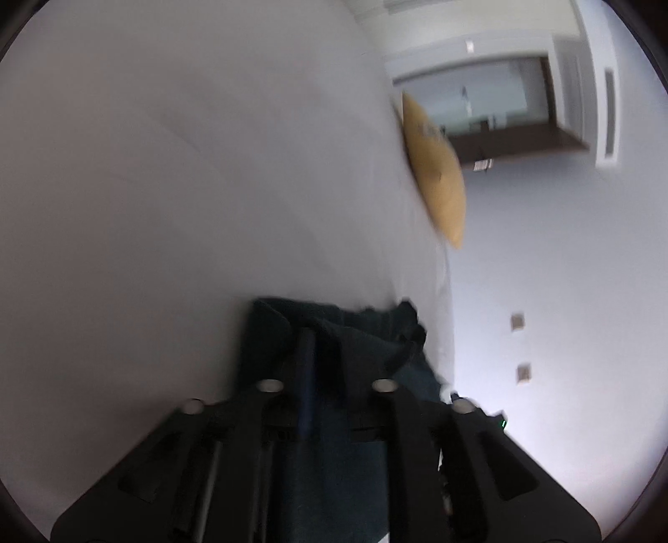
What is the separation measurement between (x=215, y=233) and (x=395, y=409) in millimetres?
110

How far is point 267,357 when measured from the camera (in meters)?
0.127

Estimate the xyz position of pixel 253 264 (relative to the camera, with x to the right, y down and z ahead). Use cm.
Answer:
(-4.3, -0.5, 14.0)

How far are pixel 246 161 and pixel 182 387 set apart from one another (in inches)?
5.13

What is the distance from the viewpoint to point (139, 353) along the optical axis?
0.078m

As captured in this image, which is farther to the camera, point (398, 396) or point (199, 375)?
point (199, 375)

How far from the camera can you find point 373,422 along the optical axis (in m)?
0.069

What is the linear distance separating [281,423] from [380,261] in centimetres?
27.4

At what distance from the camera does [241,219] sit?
0.136 meters

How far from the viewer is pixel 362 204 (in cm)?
30.0

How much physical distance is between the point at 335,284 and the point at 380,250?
135 millimetres

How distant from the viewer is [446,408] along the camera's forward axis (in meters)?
0.071

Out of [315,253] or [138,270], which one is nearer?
[138,270]

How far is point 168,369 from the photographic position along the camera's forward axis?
88 mm

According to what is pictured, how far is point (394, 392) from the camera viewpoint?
0.252 feet

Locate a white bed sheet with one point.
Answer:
(167, 167)

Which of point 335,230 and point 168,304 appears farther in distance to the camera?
point 335,230

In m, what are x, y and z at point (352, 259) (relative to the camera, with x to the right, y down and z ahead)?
(0.022, -0.015, 0.255)

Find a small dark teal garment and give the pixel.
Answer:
(368, 338)
